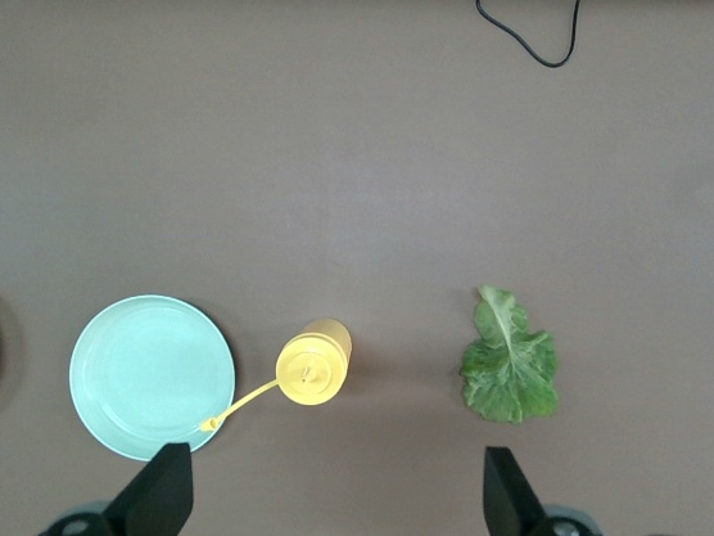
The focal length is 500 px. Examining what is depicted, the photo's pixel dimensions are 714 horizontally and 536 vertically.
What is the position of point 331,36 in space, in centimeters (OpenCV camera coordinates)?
(-3.0, -28.1, 60.8)

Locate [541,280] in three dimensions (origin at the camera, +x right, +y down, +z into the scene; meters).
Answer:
(0.224, 0.016, 0.595)

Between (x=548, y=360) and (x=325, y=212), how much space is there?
0.324 m

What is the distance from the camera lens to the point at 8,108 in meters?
0.629

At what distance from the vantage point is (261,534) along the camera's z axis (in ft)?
2.010

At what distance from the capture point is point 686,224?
0.586m

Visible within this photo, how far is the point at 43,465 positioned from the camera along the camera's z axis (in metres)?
0.627

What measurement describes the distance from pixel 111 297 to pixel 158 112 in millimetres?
235

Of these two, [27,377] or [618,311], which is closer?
[618,311]

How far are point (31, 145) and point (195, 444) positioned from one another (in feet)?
1.376

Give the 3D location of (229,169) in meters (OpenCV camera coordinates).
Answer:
(-0.155, -0.121, 0.615)

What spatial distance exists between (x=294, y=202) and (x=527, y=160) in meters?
0.286

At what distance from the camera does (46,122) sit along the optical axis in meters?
0.627

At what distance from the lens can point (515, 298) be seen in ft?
1.958

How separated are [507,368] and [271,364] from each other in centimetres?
28.5

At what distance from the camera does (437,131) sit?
0.601 m

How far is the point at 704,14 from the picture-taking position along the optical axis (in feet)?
1.918

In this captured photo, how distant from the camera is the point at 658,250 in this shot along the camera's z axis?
58.7cm

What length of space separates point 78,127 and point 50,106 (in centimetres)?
4.4
